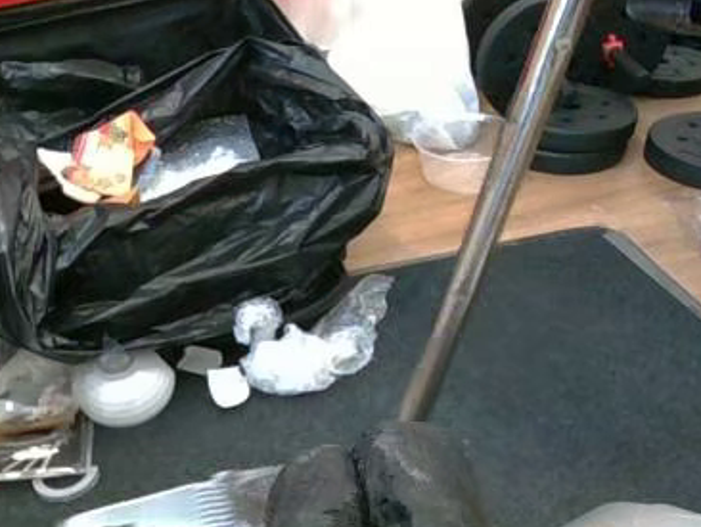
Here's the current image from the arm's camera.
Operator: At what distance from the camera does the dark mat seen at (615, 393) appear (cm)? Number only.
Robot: 84
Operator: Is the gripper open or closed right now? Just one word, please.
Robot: Closed
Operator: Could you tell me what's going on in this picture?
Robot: A black trash bag with some wrappers inside sits by a dark mat strewn with crumpled clear plastic and other litter, with a metal pole in front and black weight plates on a wooden floor behind.
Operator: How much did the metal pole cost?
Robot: Can't tell from the photo.
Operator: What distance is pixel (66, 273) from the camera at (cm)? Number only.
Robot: 75
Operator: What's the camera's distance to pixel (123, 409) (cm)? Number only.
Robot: 78
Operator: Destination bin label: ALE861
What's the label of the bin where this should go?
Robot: The bin label is ALE861.
